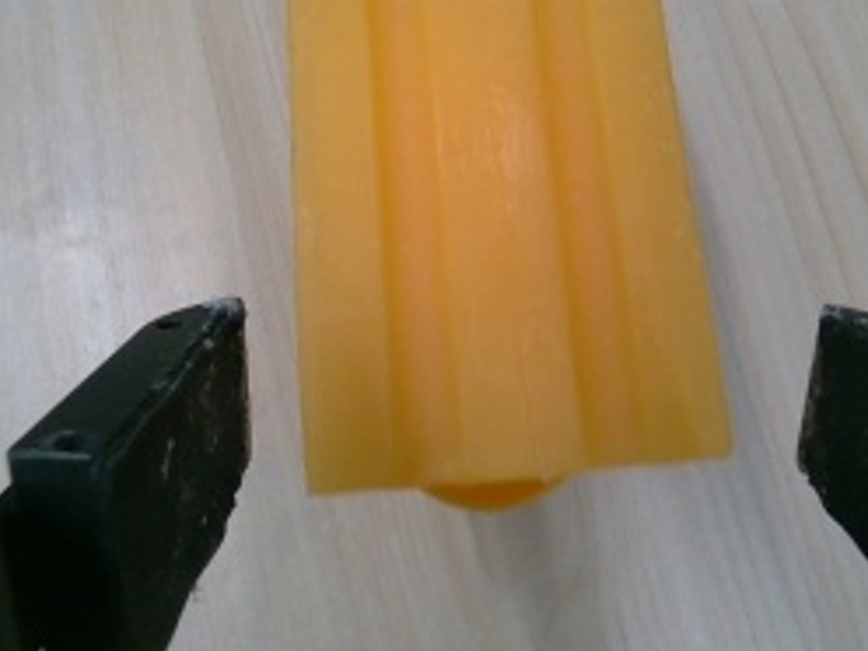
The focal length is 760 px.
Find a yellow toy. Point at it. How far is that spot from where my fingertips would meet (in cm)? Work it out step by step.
Where the fingertips would meet: at (510, 330), depth ≈ 11.2 cm
Yellow toy: at (505, 197), depth ≈ 13.3 cm
Forward = object depth - fingertip depth = 13.3 - 11.2 = 2.1 cm
Right of the fingertips ≈ 0.1 cm
Down from the fingertips ≈ -2.2 cm
Distance = sqrt(forward^2 + right^2 + down^2) = sqrt(2.1^2 + 0.1^2 + (-2.2)^2) = 3.0 cm
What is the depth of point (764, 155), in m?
0.233
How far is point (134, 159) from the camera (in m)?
0.223
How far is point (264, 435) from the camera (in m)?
0.206
